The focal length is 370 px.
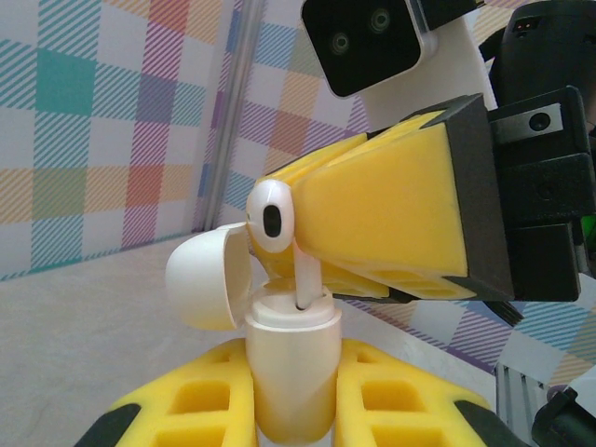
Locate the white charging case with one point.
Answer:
[291,373]

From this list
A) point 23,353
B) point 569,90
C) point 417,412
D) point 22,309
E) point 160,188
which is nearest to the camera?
point 417,412

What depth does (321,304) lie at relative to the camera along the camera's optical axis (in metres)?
0.072

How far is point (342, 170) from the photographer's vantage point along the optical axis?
74mm

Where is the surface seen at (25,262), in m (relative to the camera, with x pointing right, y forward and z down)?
(-0.443, 0.600, 0.062)

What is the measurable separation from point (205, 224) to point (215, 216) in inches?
1.39

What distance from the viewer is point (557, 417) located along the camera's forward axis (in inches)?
14.61

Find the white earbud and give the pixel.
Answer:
(270,216)

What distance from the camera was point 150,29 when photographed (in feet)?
2.126

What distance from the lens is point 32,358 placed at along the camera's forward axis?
0.430 m

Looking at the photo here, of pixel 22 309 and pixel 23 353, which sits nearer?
pixel 23 353

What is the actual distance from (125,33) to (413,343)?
0.754m

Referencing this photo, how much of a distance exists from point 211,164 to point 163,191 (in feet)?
0.509

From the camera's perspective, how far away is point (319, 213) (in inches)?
2.91

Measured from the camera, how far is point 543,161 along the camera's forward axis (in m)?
0.113

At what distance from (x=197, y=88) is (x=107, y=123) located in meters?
0.229

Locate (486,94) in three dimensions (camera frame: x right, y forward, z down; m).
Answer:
(0.075, 0.140, -0.050)

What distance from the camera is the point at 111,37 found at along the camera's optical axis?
23.40 inches

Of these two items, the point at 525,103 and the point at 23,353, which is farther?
the point at 23,353
